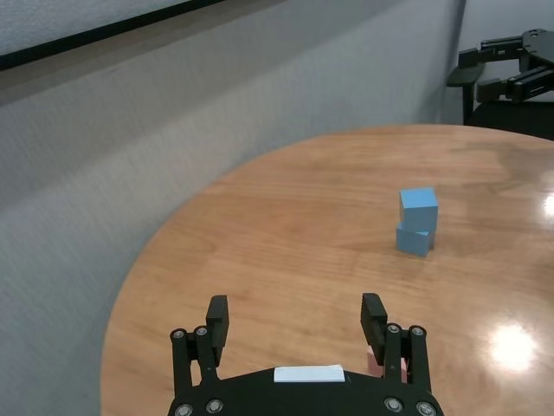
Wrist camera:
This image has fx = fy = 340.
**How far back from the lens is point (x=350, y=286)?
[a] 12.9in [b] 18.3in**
a

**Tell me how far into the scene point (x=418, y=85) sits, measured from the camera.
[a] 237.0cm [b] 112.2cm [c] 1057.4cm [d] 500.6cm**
b

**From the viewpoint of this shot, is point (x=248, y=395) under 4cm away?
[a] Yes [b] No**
b

